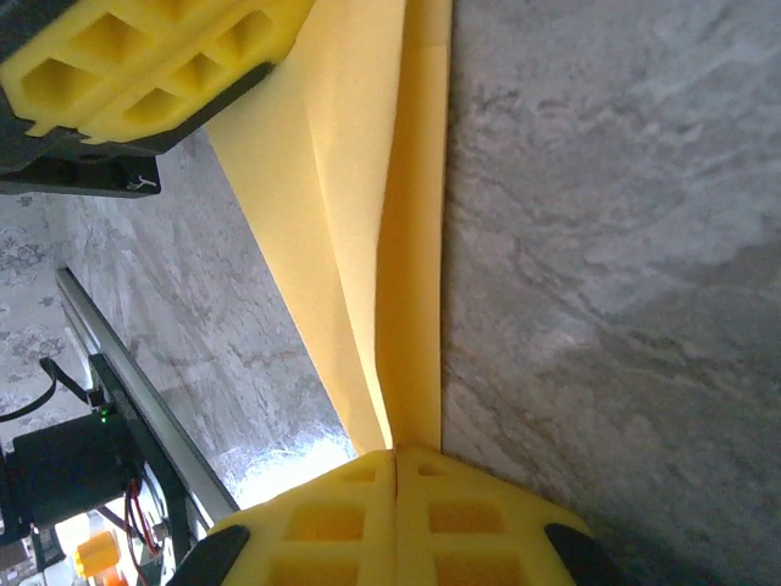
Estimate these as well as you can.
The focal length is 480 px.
The planar move that aligns the end effector with the paper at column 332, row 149 is 0.5 inches to the left and 2.3 inches up.
Depth-wise, along the approach, the paper lies in front of the fingers by 0.8 inches.
